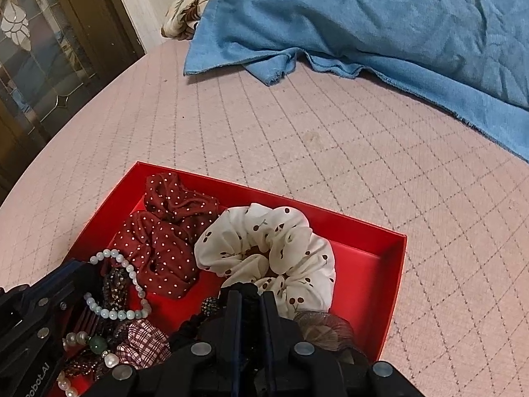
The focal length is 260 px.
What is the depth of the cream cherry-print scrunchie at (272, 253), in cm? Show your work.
True size ≈ 8.8 cm
Edges: (211, 224), (334, 285)
Size in pixels = √((334 − 211)² + (285 − 224)²) = 137 px
Distance = focal length × true size ÷ size in pixels = 260 × 8.8 ÷ 137 = 16.7 cm
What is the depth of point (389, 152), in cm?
21.9
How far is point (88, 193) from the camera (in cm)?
27.1
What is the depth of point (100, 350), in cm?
12.4
